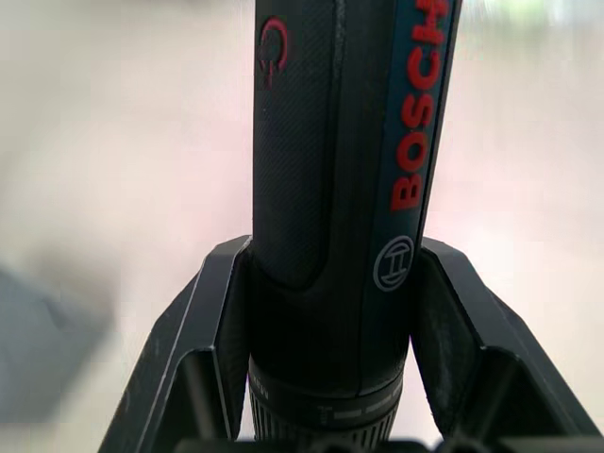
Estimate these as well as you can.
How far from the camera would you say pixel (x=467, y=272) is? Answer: Approximately 0.071 m.
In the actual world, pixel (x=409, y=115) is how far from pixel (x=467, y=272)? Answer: Approximately 0.033 m.
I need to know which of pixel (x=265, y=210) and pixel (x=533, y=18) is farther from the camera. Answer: Pixel (x=533, y=18).
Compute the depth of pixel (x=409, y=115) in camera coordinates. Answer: Approximately 0.060 m.
